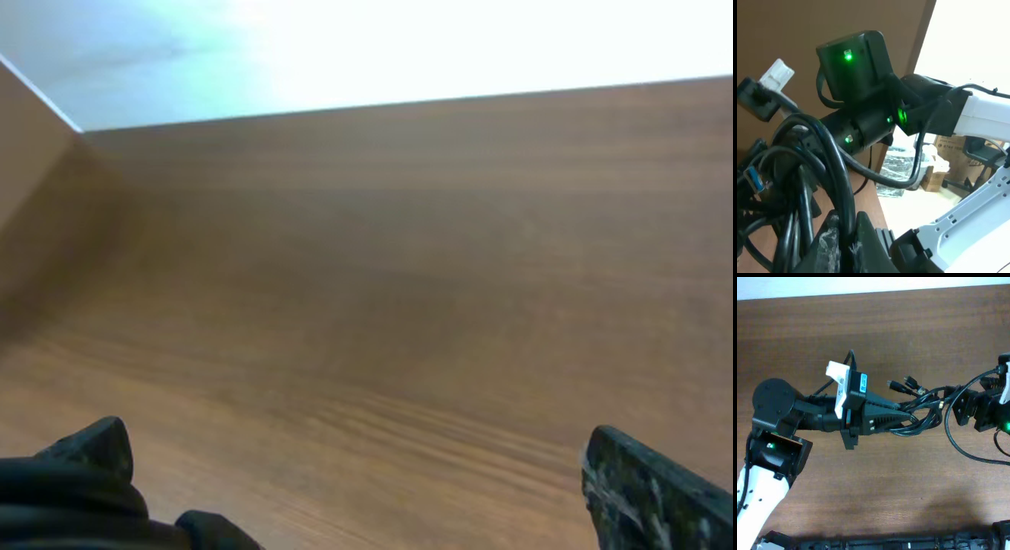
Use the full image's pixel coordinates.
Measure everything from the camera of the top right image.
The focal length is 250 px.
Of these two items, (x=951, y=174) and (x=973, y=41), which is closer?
(x=973, y=41)

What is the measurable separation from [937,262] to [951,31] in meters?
1.878

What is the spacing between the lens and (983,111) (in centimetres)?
30.8

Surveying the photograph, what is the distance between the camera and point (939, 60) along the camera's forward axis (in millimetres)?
1995

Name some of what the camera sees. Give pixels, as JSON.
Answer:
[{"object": "thick black wire", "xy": [890, 180]}]

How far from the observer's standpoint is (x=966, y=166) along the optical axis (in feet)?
9.258

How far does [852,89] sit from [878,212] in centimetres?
56.4

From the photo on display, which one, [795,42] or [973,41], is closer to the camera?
[795,42]

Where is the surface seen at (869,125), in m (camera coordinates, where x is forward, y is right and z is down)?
(0.280, -0.005, -0.012)

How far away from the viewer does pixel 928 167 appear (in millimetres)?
2606

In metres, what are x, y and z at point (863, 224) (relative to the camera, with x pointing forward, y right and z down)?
(0.079, -0.003, 0.028)

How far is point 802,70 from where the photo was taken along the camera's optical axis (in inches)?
31.77

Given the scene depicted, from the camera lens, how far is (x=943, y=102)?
0.279 m

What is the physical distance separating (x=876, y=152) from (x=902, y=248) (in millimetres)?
575

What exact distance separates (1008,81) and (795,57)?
75.46 inches

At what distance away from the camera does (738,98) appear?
0.708 ft

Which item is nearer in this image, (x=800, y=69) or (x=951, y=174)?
(x=800, y=69)

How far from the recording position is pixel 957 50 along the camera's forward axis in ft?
6.481
